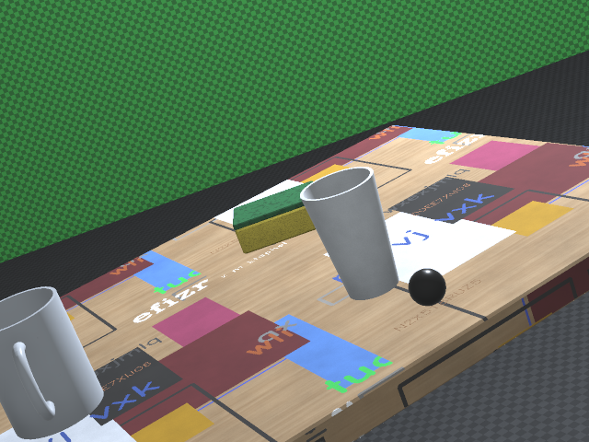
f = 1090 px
The ball near (427, 286) and the cup near (353, 230): distance? Reply in plain English. They're about 8.3 cm apart.
Depth reading at the mug near (43, 366)? Reply in plain English. Depth: 89.2 cm.
Tell me how far into the scene pixel (420, 279) sits, measured from the camera. Reply in plain English. Somewhere near 86.8 cm.
Give the 3D distance separating the sponge near (271, 219) and the mug near (43, 366). Reply in plain English. Estimated: 32.8 cm.
Compared with the ball near (427, 286), is the sponge near (271, 219) farther from the camera? Yes or no? Yes
What's the range from the camera to pixel (398, 221)? Reply in plain English. It's roughly 108.2 cm from the lens.
